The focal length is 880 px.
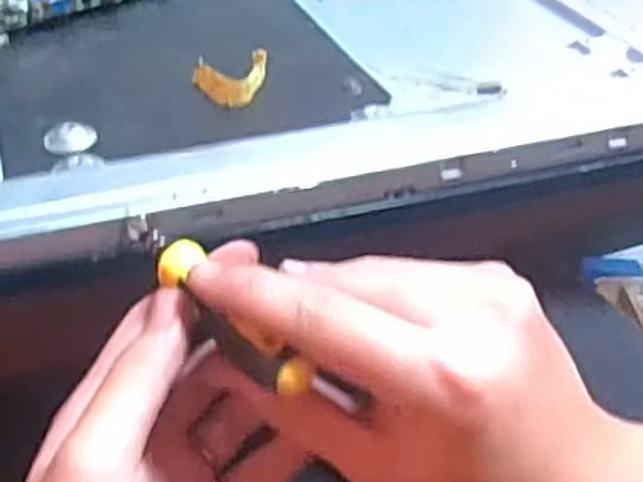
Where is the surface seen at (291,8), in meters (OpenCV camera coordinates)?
(-0.018, -0.138, 0.523)

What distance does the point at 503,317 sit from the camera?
25.9 cm

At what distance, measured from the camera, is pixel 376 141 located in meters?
0.387

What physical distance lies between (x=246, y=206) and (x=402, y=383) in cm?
12.9

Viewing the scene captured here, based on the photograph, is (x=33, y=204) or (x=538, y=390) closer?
(x=538, y=390)

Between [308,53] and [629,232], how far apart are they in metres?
1.327

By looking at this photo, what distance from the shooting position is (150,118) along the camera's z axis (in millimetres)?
412

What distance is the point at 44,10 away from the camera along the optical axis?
48.1cm

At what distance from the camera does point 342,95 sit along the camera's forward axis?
1.410 feet

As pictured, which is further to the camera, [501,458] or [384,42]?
[384,42]

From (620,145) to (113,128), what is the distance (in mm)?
231

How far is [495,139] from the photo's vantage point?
39.3 cm

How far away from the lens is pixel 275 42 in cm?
48.5

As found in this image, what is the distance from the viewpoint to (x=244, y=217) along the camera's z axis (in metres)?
0.355

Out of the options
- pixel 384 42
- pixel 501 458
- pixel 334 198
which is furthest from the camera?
pixel 384 42

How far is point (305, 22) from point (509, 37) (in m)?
0.115

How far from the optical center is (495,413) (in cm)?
24.9

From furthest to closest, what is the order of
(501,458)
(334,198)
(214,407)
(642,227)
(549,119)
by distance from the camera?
(642,227) > (549,119) > (334,198) > (214,407) > (501,458)

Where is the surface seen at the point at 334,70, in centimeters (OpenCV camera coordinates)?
(0.7, -8.7, 45.1)

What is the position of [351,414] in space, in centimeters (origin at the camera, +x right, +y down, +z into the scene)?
(1.0, 5.5, 28.2)

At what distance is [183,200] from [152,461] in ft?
0.328

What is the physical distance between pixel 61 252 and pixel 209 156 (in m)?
0.080

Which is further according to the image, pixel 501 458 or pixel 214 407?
pixel 214 407
